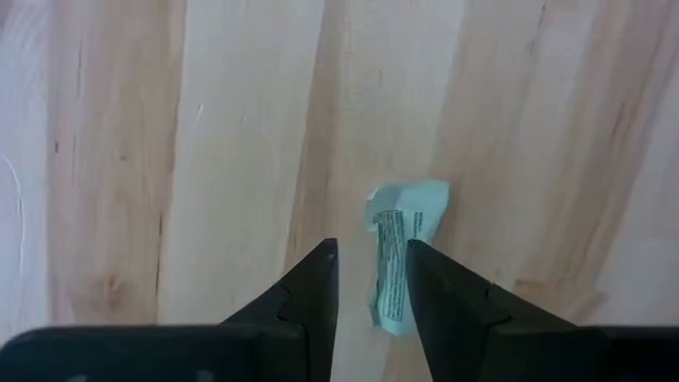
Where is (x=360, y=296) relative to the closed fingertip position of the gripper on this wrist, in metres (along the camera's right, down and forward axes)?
(-0.003, 0.021, 0.025)

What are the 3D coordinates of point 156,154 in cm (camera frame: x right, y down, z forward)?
(-6.5, -1.4, 11.9)

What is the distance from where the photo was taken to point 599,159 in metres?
0.13

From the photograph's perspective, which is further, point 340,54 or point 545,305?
point 545,305

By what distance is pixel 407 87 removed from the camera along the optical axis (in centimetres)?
11.9

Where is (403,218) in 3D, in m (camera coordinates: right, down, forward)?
(0.022, 0.008, 0.125)

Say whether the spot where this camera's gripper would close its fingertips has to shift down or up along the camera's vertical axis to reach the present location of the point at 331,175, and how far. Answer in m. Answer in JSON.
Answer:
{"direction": "up", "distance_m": 0.026}

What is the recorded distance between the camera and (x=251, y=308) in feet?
0.21

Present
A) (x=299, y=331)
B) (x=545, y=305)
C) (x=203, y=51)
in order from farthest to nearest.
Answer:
(x=545, y=305)
(x=203, y=51)
(x=299, y=331)

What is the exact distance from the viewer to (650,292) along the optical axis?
141 mm

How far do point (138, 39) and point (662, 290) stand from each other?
0.22 meters

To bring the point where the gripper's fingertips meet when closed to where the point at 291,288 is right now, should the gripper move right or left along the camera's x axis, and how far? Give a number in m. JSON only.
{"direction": "left", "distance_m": 0.021}

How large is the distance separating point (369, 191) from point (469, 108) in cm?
4.6

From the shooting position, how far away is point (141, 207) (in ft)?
0.40

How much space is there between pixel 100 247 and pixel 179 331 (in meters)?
0.12

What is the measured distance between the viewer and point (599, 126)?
125mm

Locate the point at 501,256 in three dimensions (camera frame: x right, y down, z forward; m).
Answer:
(0.062, 0.024, 0.134)

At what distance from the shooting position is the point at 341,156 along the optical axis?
122 mm

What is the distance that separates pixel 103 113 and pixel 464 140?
0.411ft

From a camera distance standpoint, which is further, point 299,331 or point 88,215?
point 88,215

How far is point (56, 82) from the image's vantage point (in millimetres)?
112

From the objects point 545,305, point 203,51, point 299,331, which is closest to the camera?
point 299,331

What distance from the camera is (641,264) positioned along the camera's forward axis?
13.8 cm

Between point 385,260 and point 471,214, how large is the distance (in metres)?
0.04

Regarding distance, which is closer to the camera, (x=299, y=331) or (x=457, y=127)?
(x=299, y=331)

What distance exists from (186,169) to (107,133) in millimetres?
28

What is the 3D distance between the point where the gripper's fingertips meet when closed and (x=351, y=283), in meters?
0.03
